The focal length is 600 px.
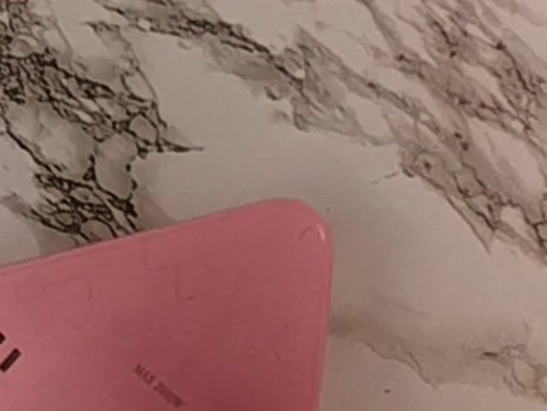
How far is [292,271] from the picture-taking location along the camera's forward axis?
15.9 centimetres

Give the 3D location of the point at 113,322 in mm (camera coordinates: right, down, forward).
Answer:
(-42, 31, 153)

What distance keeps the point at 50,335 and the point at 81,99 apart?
0.333 ft

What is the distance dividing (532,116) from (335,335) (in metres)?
0.136

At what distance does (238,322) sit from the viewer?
0.155 metres

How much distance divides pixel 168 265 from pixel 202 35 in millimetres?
116

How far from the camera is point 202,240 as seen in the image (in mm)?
159

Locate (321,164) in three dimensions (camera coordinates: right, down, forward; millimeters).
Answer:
(18, -15, 225)

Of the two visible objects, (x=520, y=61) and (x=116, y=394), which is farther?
(x=520, y=61)

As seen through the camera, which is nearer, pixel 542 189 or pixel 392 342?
pixel 392 342

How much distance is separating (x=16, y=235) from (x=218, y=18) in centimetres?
12.0

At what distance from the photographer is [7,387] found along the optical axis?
0.147m

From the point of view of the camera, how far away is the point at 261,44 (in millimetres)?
238

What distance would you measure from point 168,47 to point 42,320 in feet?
0.412

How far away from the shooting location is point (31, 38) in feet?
0.728

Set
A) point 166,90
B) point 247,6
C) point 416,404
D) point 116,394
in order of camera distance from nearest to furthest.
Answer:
point 116,394 → point 416,404 → point 166,90 → point 247,6

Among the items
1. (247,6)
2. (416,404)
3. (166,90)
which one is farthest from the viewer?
(247,6)

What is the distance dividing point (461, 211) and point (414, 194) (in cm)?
2.1

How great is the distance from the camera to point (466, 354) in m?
0.210

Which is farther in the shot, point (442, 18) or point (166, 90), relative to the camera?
point (442, 18)

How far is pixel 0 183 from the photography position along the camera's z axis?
0.200m

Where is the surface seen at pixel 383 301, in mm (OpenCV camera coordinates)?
(40, 34, 211)

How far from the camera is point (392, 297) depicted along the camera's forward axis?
212mm
